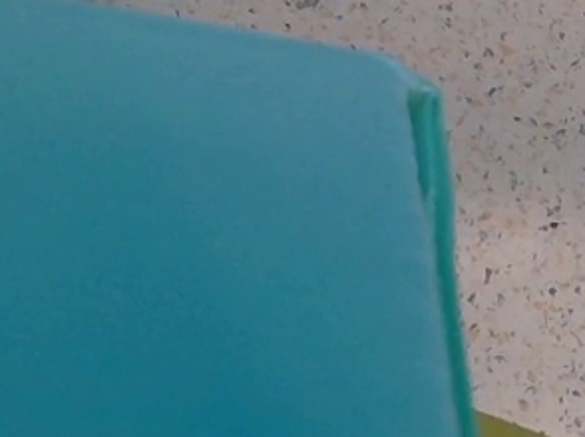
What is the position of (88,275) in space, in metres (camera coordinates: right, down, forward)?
(-0.016, 0.004, 0.061)

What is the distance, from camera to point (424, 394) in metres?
0.06

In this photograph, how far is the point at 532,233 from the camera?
24.3 cm

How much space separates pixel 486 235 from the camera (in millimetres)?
240

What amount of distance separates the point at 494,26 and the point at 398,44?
34mm

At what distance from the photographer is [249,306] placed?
0.06 m

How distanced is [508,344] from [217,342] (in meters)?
0.19

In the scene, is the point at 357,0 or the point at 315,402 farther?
the point at 357,0

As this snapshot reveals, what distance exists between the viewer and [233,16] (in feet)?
0.75

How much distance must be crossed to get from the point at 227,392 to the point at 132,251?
13 millimetres

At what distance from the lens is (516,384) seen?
23.7 centimetres

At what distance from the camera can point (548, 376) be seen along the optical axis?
240 millimetres

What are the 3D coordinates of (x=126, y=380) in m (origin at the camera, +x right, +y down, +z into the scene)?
(-0.012, 0.012, 0.058)

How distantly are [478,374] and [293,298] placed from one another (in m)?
0.18

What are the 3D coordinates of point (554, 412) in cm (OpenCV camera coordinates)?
(7.8, 5.7, 23.9)

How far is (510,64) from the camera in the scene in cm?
24.7

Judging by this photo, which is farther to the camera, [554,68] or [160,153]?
[554,68]

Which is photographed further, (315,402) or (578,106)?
(578,106)

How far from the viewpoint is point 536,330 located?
240 millimetres

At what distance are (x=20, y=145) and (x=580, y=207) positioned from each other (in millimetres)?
216
